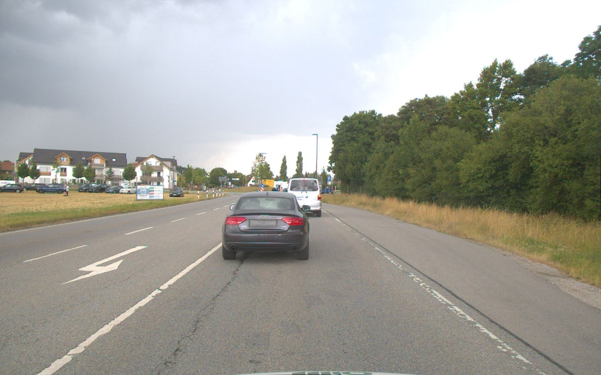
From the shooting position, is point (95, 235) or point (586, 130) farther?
point (586, 130)

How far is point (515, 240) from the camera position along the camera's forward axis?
15.7m

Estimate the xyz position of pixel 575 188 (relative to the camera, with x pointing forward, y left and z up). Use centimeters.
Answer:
(2100, -1122, -15)

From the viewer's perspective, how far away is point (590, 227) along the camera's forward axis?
19121 mm

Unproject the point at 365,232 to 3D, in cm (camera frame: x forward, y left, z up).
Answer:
(1770, -212, -159)

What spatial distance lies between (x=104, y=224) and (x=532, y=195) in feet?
65.3

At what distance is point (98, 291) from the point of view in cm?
744

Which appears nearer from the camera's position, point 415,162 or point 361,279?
point 361,279

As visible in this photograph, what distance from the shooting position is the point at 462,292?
7.59 metres

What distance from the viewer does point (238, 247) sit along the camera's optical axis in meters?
9.74

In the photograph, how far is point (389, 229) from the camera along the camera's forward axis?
64.2ft

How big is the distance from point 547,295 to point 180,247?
8.71 meters

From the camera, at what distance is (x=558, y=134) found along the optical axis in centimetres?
2213

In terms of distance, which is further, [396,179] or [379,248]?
[396,179]

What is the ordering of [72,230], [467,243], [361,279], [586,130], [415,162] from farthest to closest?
[415,162] > [586,130] > [72,230] > [467,243] > [361,279]

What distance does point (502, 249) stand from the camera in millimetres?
14750

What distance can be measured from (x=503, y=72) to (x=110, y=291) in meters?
44.9

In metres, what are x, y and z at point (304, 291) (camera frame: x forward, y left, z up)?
(7.55, 0.02, -1.53)

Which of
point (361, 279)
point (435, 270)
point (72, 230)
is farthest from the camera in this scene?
point (72, 230)

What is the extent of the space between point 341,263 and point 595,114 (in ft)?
44.1

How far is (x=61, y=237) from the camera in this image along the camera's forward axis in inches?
602

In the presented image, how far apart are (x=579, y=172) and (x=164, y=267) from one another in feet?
71.2

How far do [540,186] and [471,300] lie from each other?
1962 centimetres
